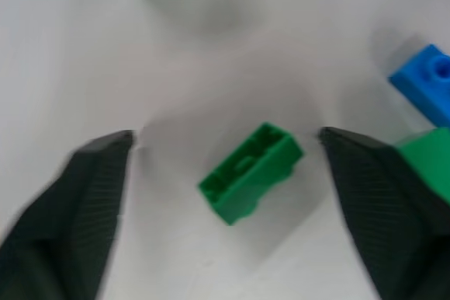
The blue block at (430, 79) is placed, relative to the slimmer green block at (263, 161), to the right in this shot.
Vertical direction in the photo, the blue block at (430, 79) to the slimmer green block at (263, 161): down.
